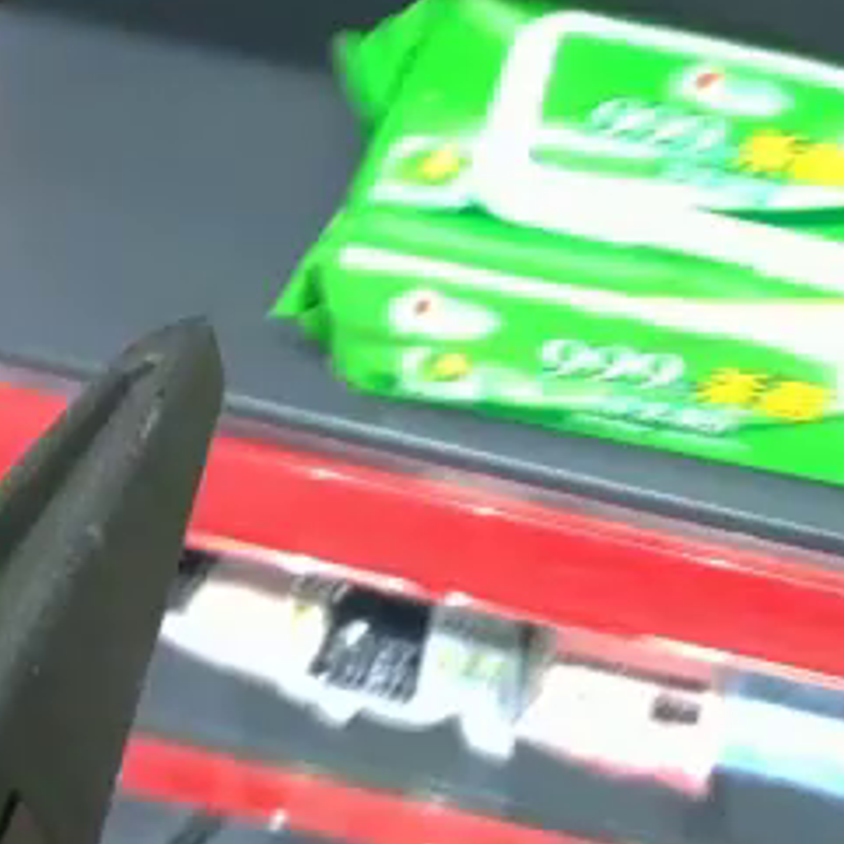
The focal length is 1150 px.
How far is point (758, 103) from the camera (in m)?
0.30
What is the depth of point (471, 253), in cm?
27.0
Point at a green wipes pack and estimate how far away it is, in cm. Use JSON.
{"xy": [695, 239], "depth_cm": 27.3}
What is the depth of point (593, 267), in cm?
27.0
